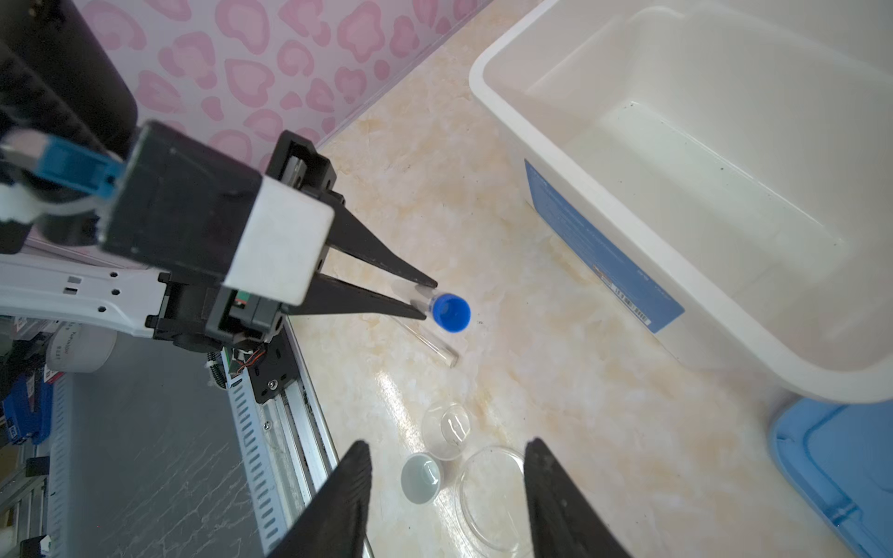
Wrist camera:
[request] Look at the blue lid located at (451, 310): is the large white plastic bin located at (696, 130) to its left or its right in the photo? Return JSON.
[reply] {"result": "right"}
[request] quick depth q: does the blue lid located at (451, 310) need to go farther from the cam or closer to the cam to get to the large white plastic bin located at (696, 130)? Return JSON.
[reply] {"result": "farther"}
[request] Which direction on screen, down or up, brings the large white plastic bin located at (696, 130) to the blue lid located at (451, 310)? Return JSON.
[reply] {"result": "down"}
